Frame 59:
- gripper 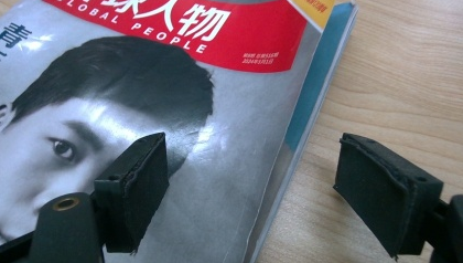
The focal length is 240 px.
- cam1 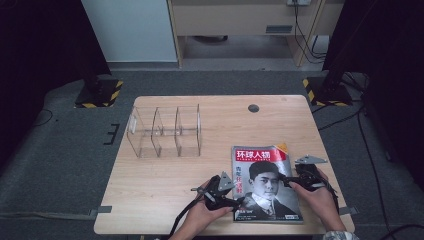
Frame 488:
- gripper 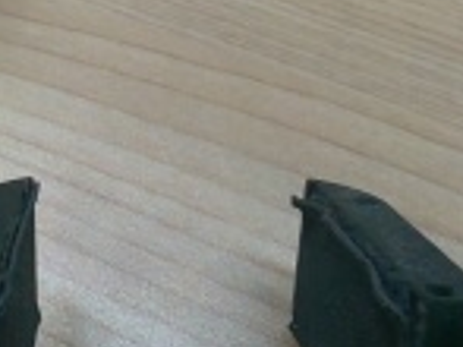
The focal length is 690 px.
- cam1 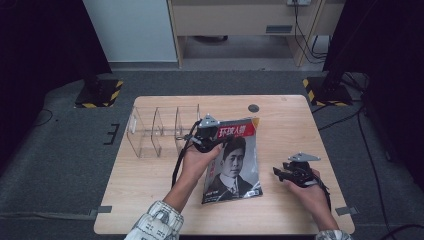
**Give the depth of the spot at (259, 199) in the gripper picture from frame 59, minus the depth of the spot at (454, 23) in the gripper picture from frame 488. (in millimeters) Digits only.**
-54

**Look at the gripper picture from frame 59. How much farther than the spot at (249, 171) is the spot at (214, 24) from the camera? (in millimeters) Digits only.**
47

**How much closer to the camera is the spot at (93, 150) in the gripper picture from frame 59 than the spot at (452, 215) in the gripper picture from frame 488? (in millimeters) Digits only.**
20

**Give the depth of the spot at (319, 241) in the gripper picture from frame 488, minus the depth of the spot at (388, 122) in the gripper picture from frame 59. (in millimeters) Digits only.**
-30

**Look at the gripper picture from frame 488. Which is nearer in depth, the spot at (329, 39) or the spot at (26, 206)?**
spot at (26, 206)

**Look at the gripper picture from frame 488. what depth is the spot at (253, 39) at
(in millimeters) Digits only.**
149

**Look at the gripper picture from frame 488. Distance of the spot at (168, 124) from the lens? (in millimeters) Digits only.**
137

